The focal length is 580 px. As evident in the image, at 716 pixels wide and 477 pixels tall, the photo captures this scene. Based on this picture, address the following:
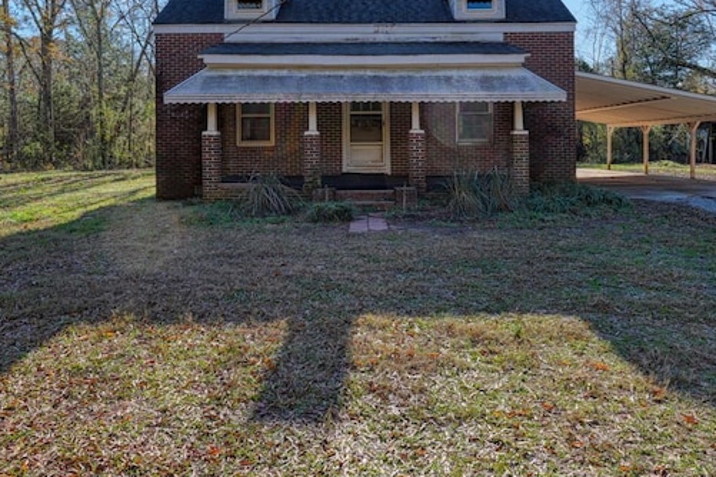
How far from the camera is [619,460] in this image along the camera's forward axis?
2.77 m

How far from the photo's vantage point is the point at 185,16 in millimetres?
14231

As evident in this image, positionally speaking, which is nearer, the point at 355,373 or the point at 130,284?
the point at 355,373

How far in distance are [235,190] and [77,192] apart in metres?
5.41

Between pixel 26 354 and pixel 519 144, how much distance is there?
35.3 feet

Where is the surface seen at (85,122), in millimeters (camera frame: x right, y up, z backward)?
(-12969, 5560, -27771)

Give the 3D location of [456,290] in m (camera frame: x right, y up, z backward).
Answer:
(1.00, -0.52, -5.85)

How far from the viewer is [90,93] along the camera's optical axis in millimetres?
28476

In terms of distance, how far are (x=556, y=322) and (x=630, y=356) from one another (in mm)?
821

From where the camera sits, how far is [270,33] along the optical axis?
47.0 feet

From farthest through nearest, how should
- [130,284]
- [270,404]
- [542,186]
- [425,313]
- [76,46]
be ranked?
[76,46] → [542,186] → [130,284] → [425,313] → [270,404]

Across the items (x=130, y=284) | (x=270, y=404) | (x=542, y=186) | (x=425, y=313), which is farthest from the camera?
(x=542, y=186)

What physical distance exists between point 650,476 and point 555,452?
42cm

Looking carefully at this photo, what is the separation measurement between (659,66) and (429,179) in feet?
77.2

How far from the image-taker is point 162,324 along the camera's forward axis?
4894mm

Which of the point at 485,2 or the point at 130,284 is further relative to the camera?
the point at 485,2

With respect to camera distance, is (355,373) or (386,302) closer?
(355,373)

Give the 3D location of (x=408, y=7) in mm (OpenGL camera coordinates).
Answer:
(1336, 6149, -15191)

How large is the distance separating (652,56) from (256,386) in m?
34.4

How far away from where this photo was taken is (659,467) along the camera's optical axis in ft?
8.86

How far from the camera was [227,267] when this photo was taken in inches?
275

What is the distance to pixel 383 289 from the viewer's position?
19.5ft

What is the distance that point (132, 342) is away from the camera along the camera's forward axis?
450 centimetres
